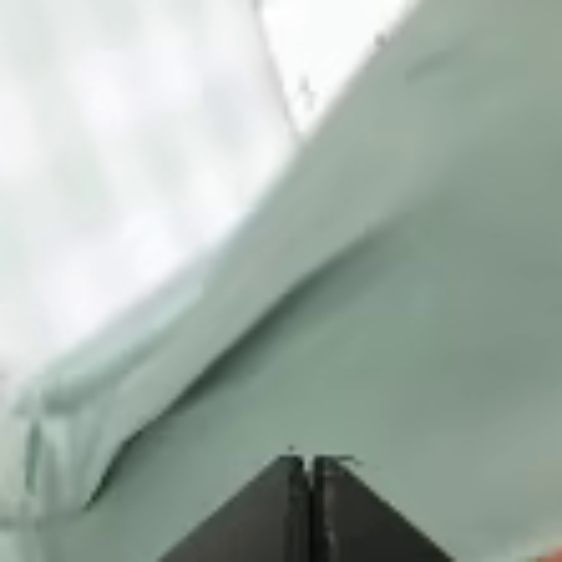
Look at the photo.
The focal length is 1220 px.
Operator: depth from camera for pixel (x=331, y=37)
(a) 0.809 meters (b) 0.574 meters (c) 0.288 meters (d) 0.407 meters
Robot: a
Operator: What's the z-distance of pixel (x=154, y=260) from the camera?
(a) 0.268 meters (b) 0.404 meters (c) 0.610 meters (d) 0.178 meters
Robot: c
Operator: what depth is pixel (x=129, y=220) at
(a) 0.093 meters (b) 0.593 meters (c) 0.320 meters (d) 0.173 meters
Robot: b
